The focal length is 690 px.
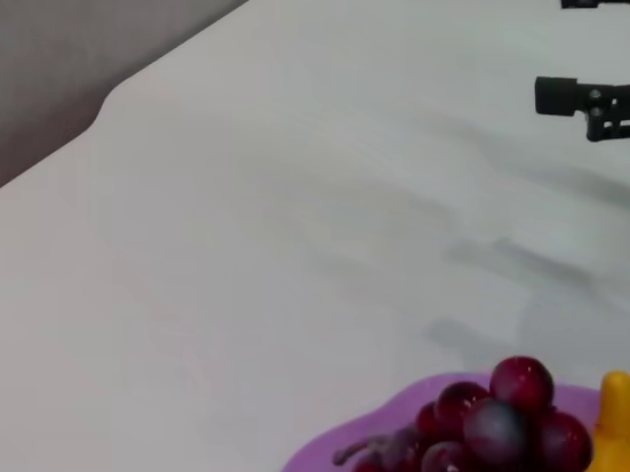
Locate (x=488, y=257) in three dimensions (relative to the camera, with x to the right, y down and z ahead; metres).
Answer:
(0.104, 0.013, 0.416)

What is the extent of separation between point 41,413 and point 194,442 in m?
0.081

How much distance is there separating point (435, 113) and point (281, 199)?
0.138 meters

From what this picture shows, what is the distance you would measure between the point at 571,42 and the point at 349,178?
23.7 centimetres

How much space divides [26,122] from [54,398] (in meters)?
0.233

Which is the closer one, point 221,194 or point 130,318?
point 130,318

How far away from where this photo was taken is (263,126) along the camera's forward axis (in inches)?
19.99

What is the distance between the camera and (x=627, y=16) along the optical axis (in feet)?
1.908

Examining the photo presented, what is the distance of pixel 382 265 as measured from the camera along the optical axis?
0.414m

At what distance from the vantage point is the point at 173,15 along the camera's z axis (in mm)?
577

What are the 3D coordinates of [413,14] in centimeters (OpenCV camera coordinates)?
(8.5, -19.2, 60.0)

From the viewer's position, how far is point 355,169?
1.545ft

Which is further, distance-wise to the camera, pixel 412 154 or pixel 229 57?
pixel 229 57

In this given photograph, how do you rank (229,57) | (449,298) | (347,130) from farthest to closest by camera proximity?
(229,57), (347,130), (449,298)

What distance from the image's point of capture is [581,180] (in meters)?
0.456

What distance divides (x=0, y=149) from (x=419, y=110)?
30.2 centimetres

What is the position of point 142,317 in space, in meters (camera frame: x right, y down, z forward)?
(-0.097, 0.046, 0.396)

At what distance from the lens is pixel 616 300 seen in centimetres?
39.3

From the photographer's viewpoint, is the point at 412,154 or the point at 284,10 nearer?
the point at 412,154

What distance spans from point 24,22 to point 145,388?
27.0 cm

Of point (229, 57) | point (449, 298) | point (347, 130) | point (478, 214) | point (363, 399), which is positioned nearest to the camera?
point (363, 399)

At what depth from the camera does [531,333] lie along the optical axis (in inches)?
14.94

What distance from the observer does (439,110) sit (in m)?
0.509
